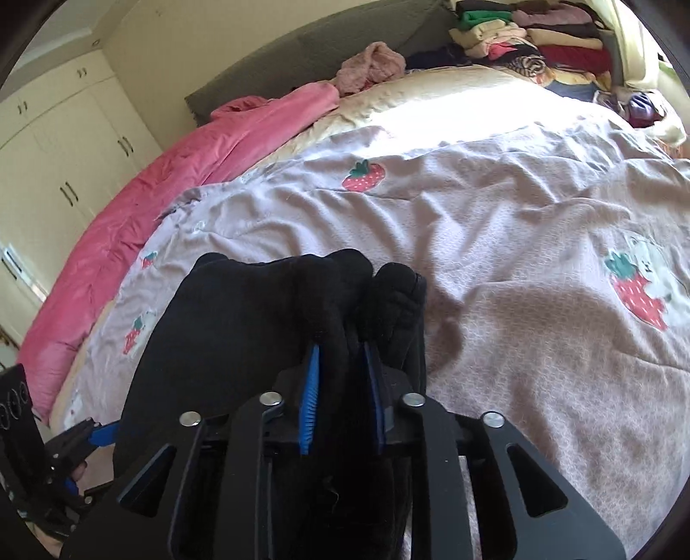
1. Could you work out the distance between the surface at [261, 187] and the surface at [213, 276]?
Measured in 3D, the distance from the surface at [261, 187] to the surface at [213, 276] is 23.7 cm.
2. Camera-to-surface at [491, 226] range?
As far as I can tell, the surface at [491, 226] is 17.6 cm from the camera.
3. Out of the surface at [553, 303] and the surface at [261, 187], which one is the farther away?
Of the surface at [553, 303] and the surface at [261, 187], the one sitting further away is the surface at [261, 187].
4. Depth reading at the surface at [259, 92]?
Looking through the camera, the surface at [259, 92] is about 150.8 cm away.
5. Could you figure out which of the surface at [335, 93] and the surface at [333, 415] is farther away?
Between the surface at [335, 93] and the surface at [333, 415], the object deeper in the scene is the surface at [335, 93].
6. If you stretched a string from the surface at [553, 303] straight to the surface at [259, 92], how long would it be?
The distance from the surface at [553, 303] to the surface at [259, 92] is 211.6 cm.
